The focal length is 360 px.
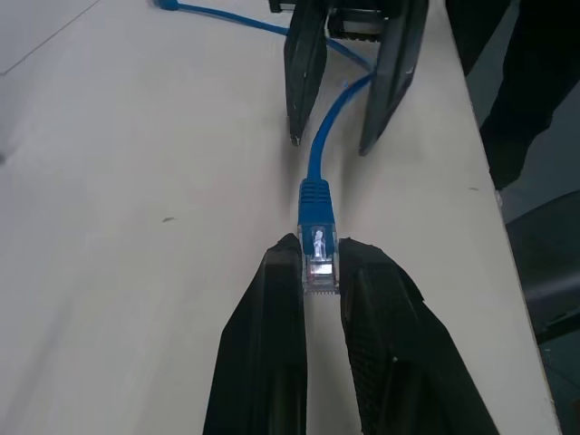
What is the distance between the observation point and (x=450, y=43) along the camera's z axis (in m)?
0.279

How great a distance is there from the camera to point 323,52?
0.524ft

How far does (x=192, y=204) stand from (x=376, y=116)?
10.7 cm

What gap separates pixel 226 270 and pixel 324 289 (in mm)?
83

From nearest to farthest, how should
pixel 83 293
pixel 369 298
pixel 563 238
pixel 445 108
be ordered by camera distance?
pixel 369 298
pixel 83 293
pixel 445 108
pixel 563 238

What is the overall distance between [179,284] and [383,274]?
0.112 m

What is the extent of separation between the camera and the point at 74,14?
371 mm

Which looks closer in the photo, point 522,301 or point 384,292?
point 384,292

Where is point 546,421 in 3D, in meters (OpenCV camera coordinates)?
(0.089, 0.070, 0.122)

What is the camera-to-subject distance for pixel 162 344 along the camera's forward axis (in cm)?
14.6

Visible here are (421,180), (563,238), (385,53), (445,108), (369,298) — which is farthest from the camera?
(563,238)

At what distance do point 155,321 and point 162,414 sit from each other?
37mm

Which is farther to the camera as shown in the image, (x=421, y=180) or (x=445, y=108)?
(x=445, y=108)

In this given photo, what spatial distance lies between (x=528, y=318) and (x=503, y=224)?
4.8 cm

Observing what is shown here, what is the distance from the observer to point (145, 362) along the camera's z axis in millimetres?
142

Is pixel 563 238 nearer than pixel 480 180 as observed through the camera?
No

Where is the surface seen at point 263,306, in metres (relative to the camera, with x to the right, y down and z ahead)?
(-0.005, 0.017, 0.070)

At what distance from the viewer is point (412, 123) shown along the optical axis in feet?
0.731

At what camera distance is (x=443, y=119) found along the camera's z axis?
224mm

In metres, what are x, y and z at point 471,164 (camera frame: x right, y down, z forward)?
(0.102, -0.030, 0.199)

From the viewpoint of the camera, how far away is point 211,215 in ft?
0.612

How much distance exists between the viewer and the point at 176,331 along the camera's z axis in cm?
14.9

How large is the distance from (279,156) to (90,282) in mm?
118
